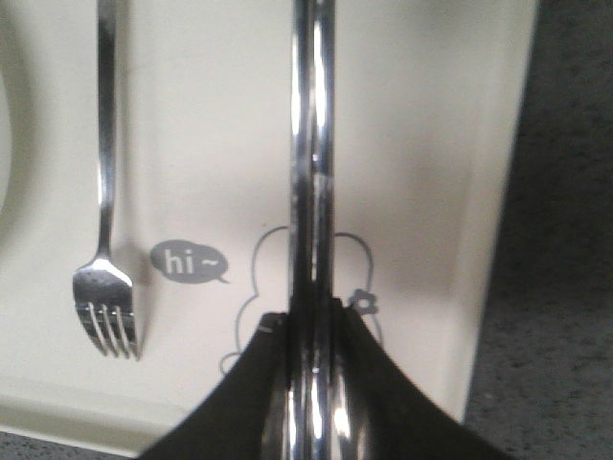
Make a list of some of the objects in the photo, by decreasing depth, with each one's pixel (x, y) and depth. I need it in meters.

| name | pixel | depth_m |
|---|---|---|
| silver fork | [102, 293] | 0.182 |
| white tray | [428, 93] | 0.169 |

